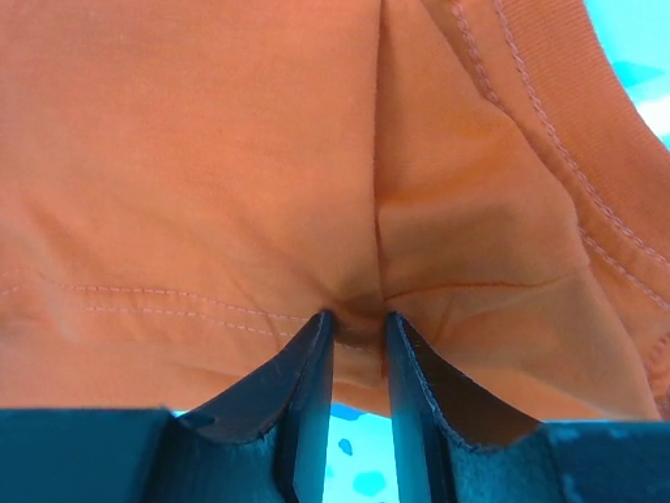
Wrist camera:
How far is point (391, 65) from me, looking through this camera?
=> Approximately 120 millimetres
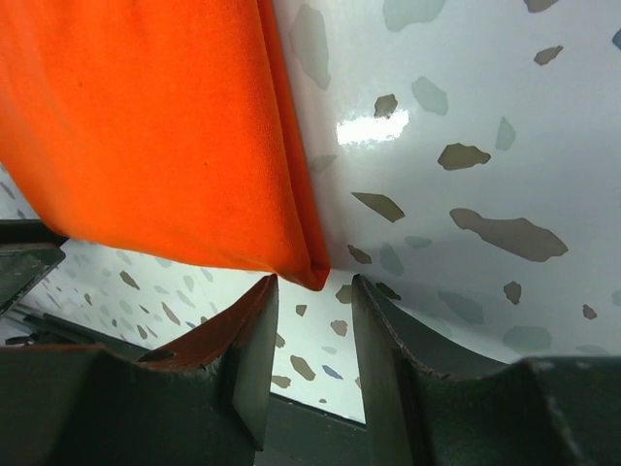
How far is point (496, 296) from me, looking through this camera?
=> Approximately 121 millimetres
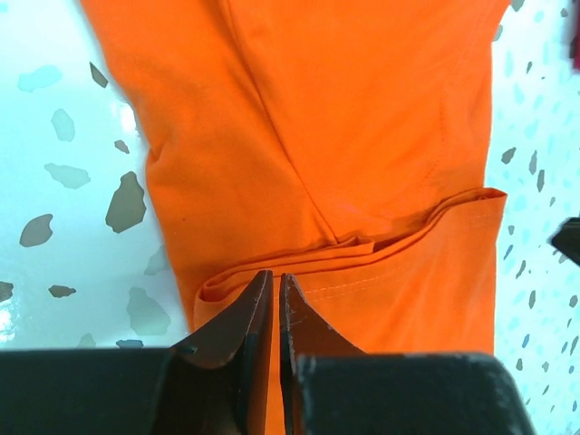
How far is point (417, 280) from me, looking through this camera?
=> Approximately 216 millimetres
